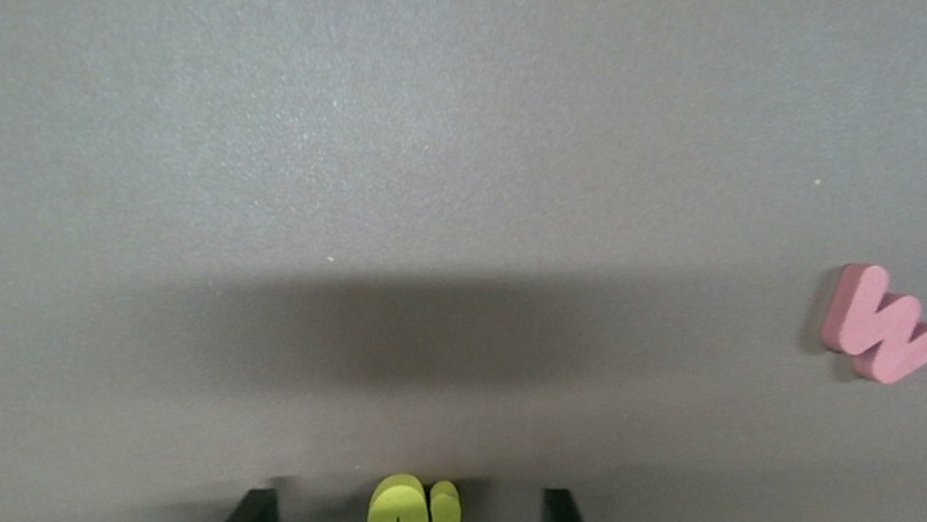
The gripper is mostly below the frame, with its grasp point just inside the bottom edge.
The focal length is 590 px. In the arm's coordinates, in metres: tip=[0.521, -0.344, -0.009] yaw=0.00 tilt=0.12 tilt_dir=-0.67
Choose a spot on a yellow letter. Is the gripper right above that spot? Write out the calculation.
Yellow letter: pixel (400, 510)
Where the gripper would land: (409, 512)
Gap right in the image ≈ -0.002 m
Gap up in the image ≈ 0.007 m
Image right, in the arm's axes = (cos(yaw), sin(yaw)) = (cos(0.00), sin(0.00)) = (1.000, 0.000)
Image up, in the arm's axes = (-sin(yaw), cos(yaw)) = (0.000, 1.000)
Move = gap right × image right + gap up × image up = -0.002 × (1.000, 0.000) + 0.007 × (0.000, 1.000) = (-0.002, 0.007) m
New position = tip + move = (0.521, -0.344) + (-0.002, 0.007) = (0.519, -0.337) m
Length of the move = √((-0.002)² + 0.007²) = 0.007 m
Lined up (within 0.02 m)? 0.007 < 0.02, so yes
